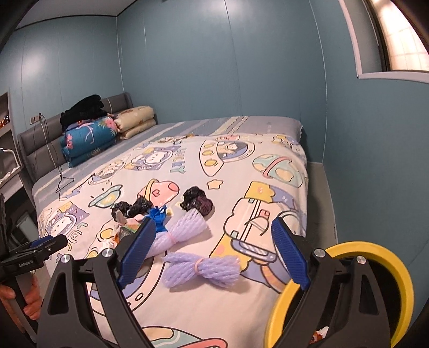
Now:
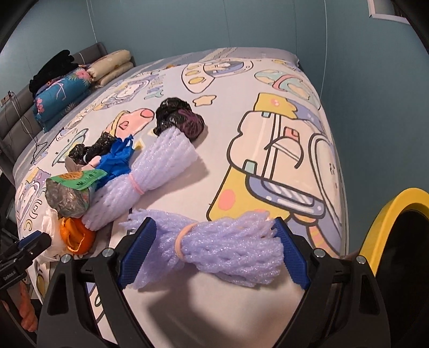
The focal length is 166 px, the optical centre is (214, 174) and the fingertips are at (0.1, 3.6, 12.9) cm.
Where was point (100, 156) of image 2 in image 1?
[142, 215]
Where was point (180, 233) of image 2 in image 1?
[197, 261]
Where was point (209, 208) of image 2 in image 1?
[210, 253]
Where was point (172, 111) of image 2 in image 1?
[193, 197]
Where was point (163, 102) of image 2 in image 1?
[188, 190]
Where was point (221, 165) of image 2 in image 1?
[219, 232]
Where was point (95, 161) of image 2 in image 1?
[139, 218]
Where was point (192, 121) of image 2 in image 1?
[205, 205]
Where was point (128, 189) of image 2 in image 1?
[168, 240]
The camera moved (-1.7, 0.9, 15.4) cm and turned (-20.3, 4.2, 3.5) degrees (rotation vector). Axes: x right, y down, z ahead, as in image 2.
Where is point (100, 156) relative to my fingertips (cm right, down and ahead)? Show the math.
Match in image 1: (142, 215)
Lens distortion: too large to triangulate
Depth ≈ 22.7 cm
Right of the camera ≈ -19.1 cm
Down from the camera ≈ -2.9 cm
Offset = (right, down, depth) − fingertips = (-19.1, -2.9, 22.7) − (0.1, 3.6, 12.9) = (-19.2, -6.5, 9.8) cm
Would closing now pinch that exact spot? no
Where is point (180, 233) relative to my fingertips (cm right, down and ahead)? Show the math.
Match in image 1: (197, 261)
Lens distortion: too large to triangulate
Depth ≈ 10.9 cm
Right of the camera ≈ -2.4 cm
Down from the camera ≈ 4.2 cm
Offset = (right, down, depth) − fingertips = (-2.4, 4.2, 10.9) − (0.1, 3.6, 12.9) = (-2.5, 0.6, -2.0) cm
Would closing now pinch that exact spot? maybe
